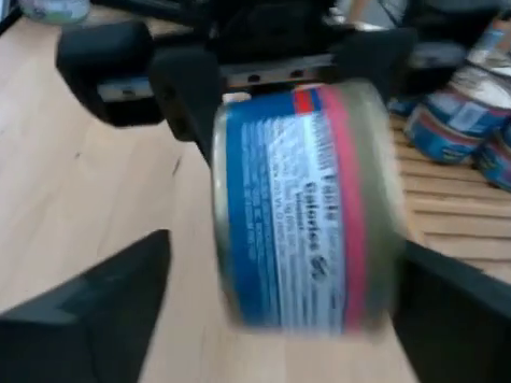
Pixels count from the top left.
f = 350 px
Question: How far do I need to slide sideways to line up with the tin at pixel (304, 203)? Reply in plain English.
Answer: Centering the tool tip on the tin at pixel (304, 203) calls for a sideways translation of 0.3 in right.

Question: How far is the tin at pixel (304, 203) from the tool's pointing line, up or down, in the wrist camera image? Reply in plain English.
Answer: In the wrist camera image, the vertical offset of the tin at pixel (304, 203) from the gripper's pointing line is 0.9 in up.

